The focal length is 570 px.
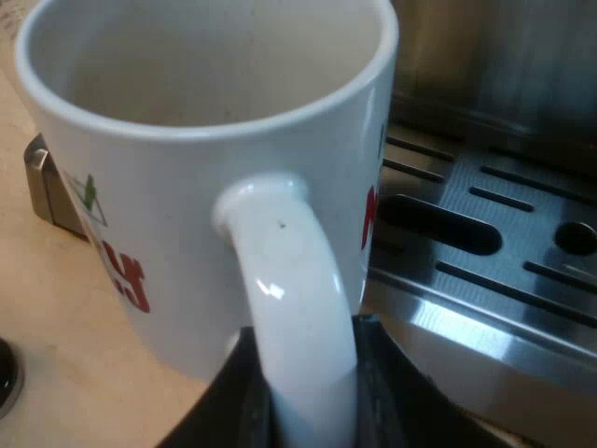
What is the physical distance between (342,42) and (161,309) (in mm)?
84

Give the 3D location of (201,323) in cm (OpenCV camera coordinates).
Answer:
(-2.6, 2.2, 14.4)

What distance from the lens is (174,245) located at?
0.395 feet

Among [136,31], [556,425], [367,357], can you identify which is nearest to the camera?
[367,357]

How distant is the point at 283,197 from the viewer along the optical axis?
0.103 metres

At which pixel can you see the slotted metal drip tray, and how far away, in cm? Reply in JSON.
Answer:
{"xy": [485, 233], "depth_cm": 25.3}

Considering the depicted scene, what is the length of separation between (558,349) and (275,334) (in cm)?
16.5

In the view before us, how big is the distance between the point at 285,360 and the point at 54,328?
24.5 centimetres

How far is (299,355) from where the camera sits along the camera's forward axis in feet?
0.281

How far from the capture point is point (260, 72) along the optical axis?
6.71 inches

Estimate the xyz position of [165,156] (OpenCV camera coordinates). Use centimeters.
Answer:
(-2.5, -1.4, 10.2)

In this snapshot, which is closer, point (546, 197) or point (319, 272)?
point (319, 272)

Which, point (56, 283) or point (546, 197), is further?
point (56, 283)

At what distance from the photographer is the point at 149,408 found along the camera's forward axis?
265mm

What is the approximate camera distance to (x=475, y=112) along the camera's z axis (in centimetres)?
29.4

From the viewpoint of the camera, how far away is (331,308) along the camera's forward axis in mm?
90

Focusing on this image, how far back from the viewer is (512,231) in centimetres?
25.2

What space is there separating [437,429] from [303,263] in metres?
0.033
